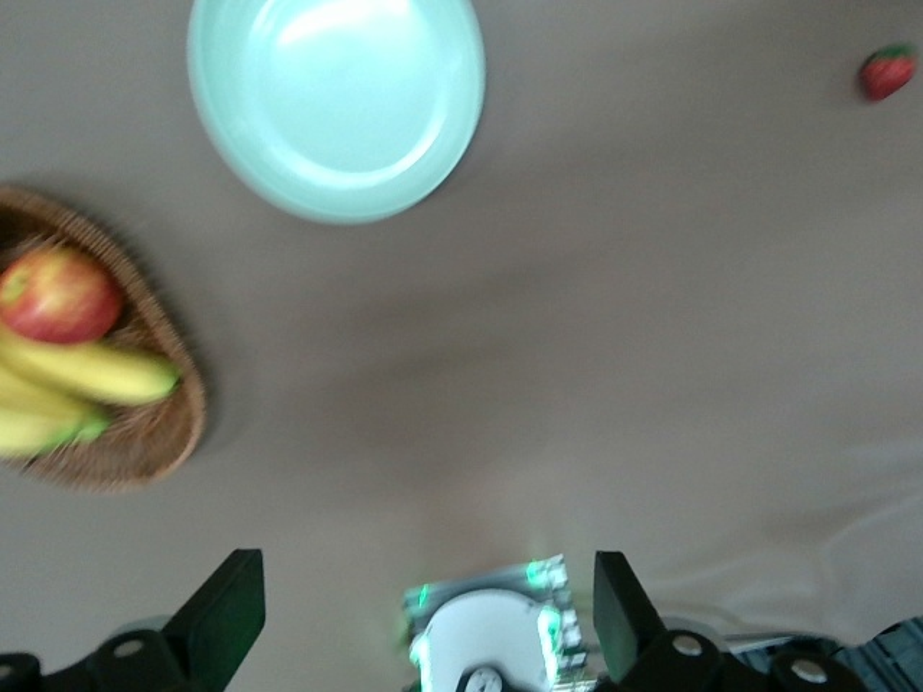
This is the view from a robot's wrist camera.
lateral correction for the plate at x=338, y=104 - left
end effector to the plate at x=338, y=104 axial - 26.8 centimetres
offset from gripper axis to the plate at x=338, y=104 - left 8.5 centimetres; up 22.3 centimetres
